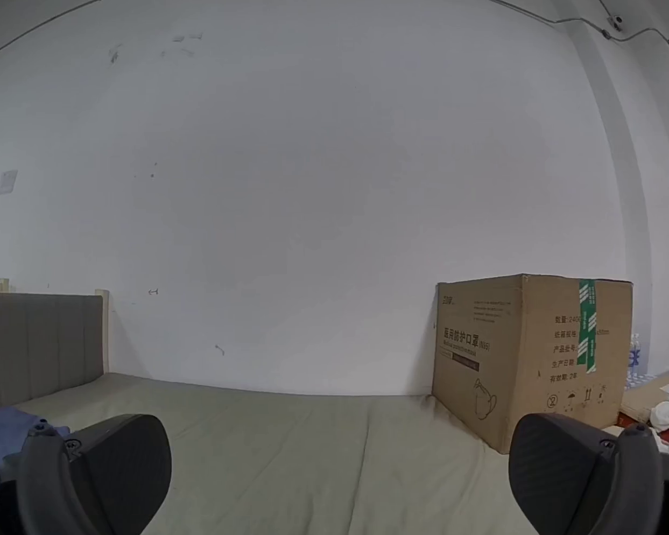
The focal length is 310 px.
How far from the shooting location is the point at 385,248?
1284 mm

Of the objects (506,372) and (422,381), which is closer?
(506,372)

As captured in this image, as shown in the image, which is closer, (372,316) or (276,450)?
(276,450)

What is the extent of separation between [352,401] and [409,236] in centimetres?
73.1

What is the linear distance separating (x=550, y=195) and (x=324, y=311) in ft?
4.365

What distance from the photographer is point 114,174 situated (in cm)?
124.4

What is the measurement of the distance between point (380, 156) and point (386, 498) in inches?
50.19

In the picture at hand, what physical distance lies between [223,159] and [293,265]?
23.13 inches

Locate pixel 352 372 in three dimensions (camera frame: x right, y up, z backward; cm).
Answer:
(7.4, -43.9, -122.7)

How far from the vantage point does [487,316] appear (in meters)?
0.860

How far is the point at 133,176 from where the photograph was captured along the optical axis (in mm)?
1248

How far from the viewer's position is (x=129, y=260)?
3.971 feet

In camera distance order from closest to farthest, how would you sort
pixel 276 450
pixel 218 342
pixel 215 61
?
pixel 276 450 → pixel 218 342 → pixel 215 61

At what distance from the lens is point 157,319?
1.195 metres

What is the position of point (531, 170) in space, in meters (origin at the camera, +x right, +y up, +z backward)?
(1.043, 0.522, -1.356)

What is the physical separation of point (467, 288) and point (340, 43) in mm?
1406

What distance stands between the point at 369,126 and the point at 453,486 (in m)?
1.402

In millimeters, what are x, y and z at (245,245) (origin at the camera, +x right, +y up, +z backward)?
(-374, 95, -1251)

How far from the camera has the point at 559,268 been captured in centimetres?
131.4

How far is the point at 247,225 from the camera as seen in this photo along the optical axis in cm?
125.9

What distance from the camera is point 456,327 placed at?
1.072 metres

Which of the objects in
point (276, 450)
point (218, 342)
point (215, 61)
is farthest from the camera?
point (215, 61)

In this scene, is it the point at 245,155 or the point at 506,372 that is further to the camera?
the point at 245,155
